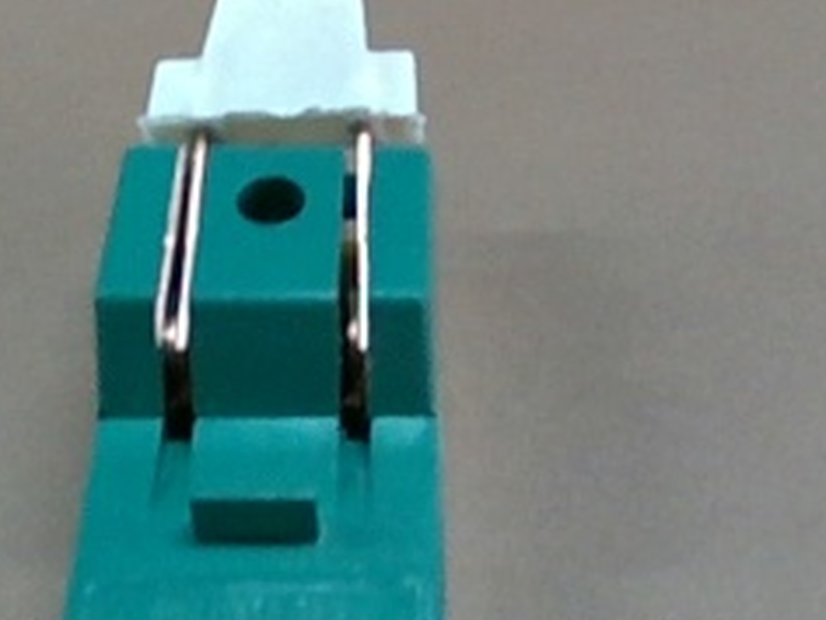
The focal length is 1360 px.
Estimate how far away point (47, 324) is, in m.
0.220
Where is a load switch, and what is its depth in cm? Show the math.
Location: (267, 537)
Opposite edges: (82, 527), (439, 527)
Apparent span = 439 - 82 = 357 px
Actual span: about 4.2 cm
Distance = focal length * actual span / apparent span = 1360 * 4.2 / 357 = 16.0 cm
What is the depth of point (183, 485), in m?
0.165
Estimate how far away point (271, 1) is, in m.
0.205
